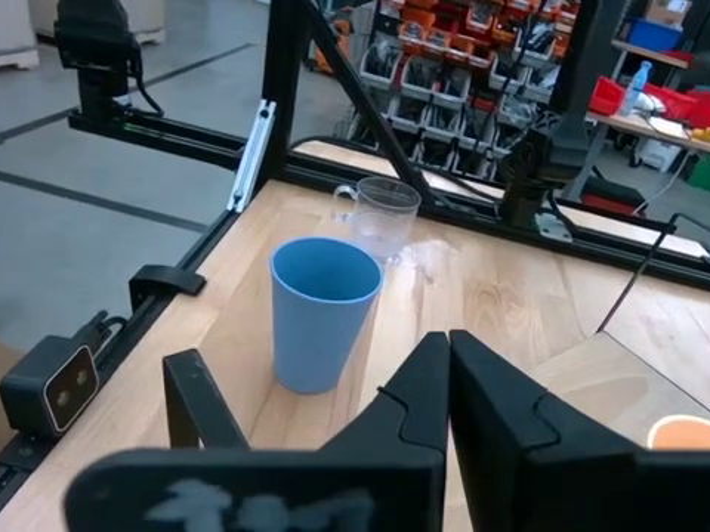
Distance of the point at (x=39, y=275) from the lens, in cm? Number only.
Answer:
164.7
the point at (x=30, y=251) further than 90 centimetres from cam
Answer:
Yes
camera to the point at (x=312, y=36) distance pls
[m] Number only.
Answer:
0.577
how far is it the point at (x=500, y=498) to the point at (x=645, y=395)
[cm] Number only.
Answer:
40.3
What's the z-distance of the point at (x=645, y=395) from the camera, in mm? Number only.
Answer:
387
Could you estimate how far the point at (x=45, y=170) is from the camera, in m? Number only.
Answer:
2.201
